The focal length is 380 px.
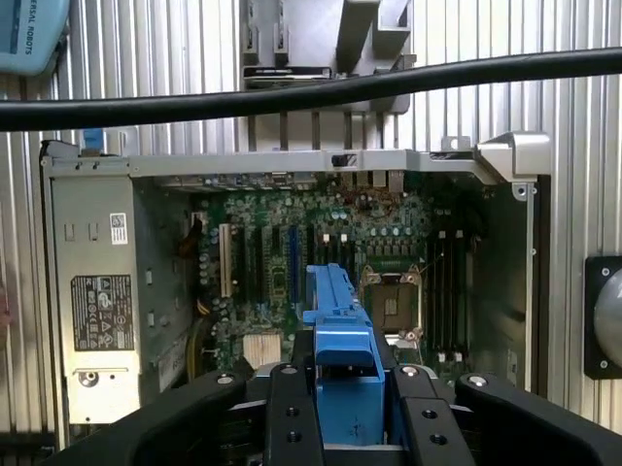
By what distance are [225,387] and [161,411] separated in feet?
0.055

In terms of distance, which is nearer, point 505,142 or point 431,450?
point 431,450

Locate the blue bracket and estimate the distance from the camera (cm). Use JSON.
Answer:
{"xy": [340, 340], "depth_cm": 11.6}

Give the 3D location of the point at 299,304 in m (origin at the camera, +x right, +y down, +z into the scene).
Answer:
(-0.013, 0.080, 0.456)

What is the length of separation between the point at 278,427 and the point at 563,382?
556 mm

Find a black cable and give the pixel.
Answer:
[292,97]

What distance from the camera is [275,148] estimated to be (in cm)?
47.4

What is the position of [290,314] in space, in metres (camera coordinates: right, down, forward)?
(-0.025, 0.094, 0.470)

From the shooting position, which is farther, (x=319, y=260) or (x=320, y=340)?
(x=319, y=260)

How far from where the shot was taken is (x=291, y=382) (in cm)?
10.1

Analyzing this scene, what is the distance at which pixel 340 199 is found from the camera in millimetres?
460

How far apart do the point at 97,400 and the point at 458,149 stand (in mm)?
375

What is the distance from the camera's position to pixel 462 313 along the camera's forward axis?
467 millimetres

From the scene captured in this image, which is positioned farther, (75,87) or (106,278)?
(75,87)

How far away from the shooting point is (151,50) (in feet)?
1.527

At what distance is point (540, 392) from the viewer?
12.50 inches

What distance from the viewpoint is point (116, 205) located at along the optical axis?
0.311 meters

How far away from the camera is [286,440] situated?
0.076 metres

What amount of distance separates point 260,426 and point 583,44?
1.927 ft
